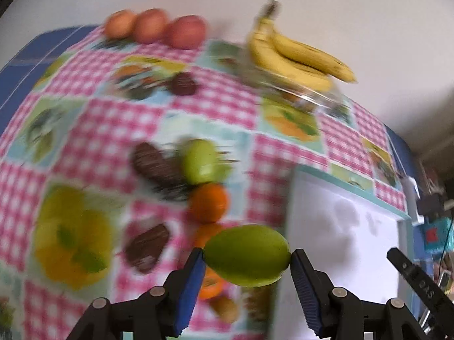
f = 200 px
Suppose someone exchanges the positions of the bananas and the oranges; where would the oranges sit relative to the bananas in the photo, left or right? Format: JSON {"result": "right"}
If a vertical line is drawn on the image halfway between the oranges and the bananas, is the bananas to its left or right? Format: JSON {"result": "right"}
If you ran a tape measure from the lens to each object, which of the oranges or the green fruit located at (x=248, y=255) would give the smaller reading? Format: JSON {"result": "the green fruit"}
